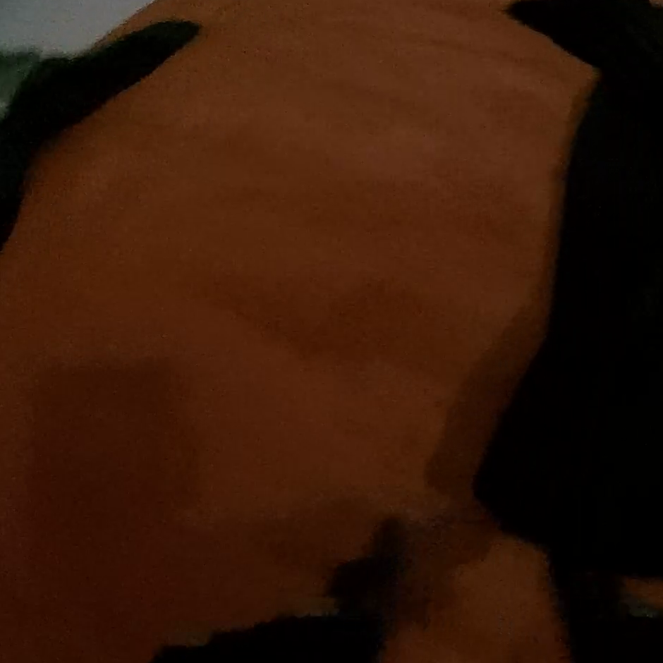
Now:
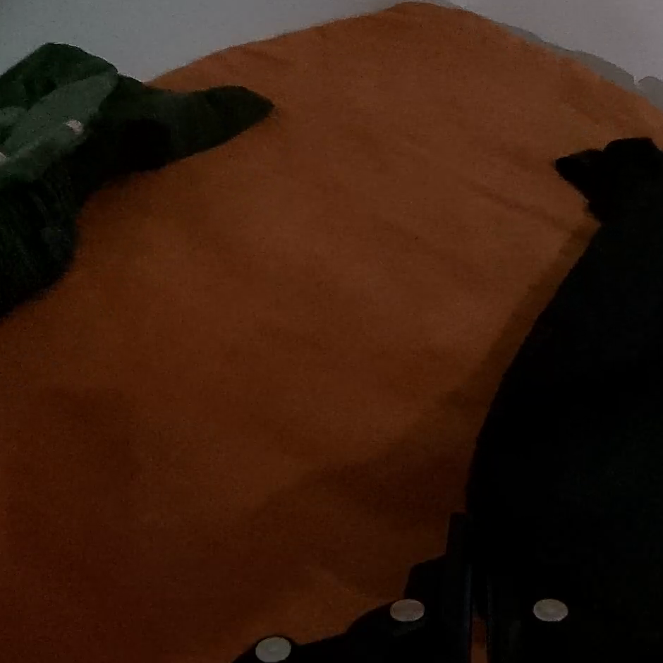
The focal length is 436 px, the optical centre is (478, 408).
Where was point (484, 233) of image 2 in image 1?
[466, 64]
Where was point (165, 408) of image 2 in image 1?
[189, 240]
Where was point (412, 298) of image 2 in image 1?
[407, 115]
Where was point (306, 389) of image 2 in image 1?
[319, 192]
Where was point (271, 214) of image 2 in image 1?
[264, 87]
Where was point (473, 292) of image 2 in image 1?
[463, 104]
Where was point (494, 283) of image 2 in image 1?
[482, 97]
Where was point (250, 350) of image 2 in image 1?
[263, 178]
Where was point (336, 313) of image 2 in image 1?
[338, 136]
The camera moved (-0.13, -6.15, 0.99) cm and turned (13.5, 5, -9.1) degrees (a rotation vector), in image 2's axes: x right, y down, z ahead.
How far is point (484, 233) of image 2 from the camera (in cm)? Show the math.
In image 1: (466, 64)
Lens distortion: too large to triangulate
Depth ≈ 26.9 cm
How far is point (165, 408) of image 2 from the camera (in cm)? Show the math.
In image 1: (189, 240)
Lens distortion: too large to triangulate
Depth ≈ 15.3 cm
